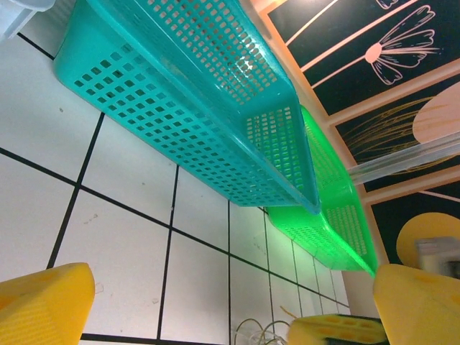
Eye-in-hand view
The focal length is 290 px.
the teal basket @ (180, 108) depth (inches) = 9.0
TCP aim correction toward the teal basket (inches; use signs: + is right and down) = (-1.6, -0.7)
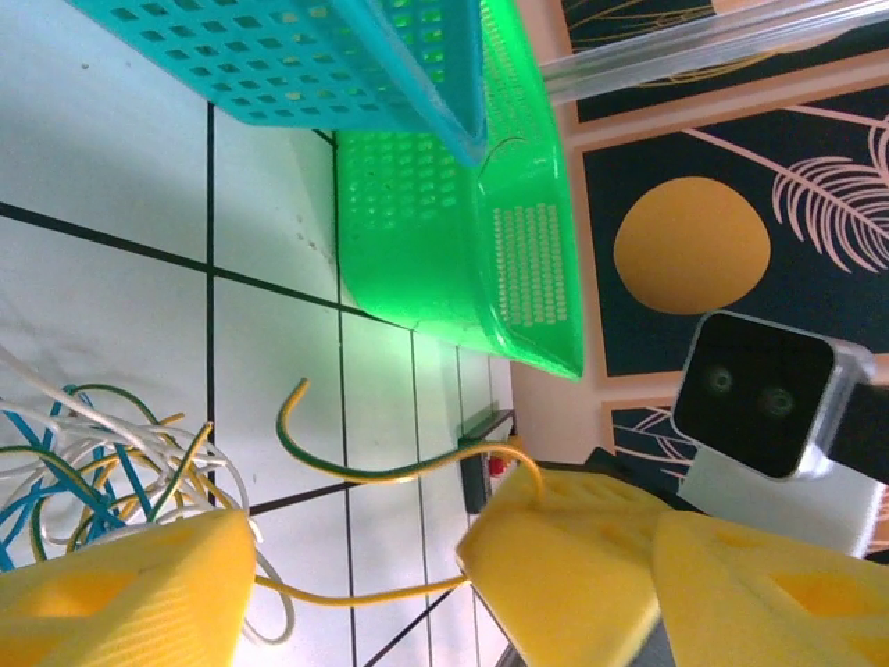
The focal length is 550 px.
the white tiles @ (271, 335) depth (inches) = 10.1
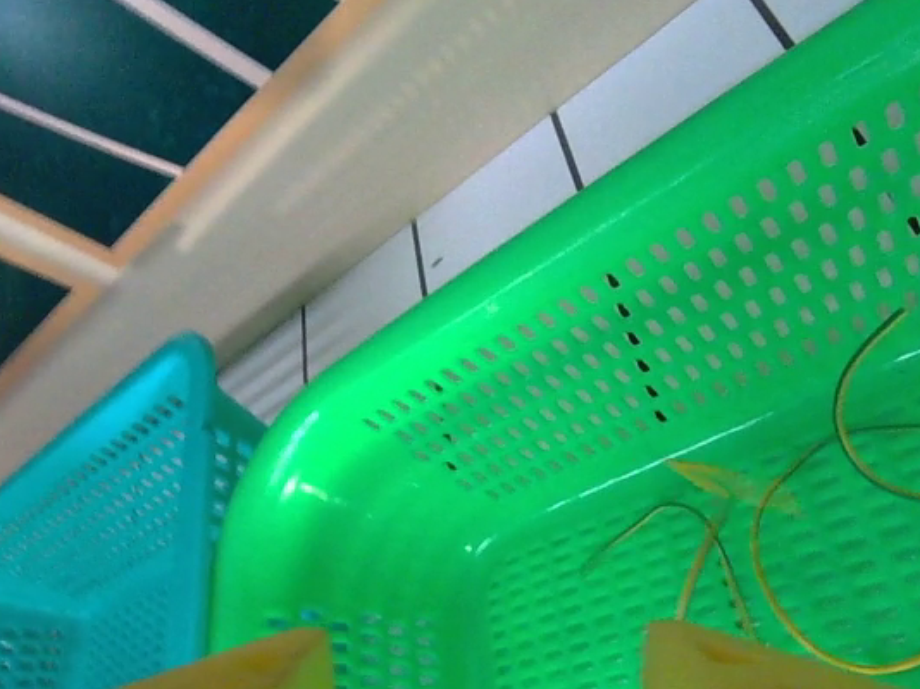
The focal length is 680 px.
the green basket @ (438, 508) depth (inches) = 10.4
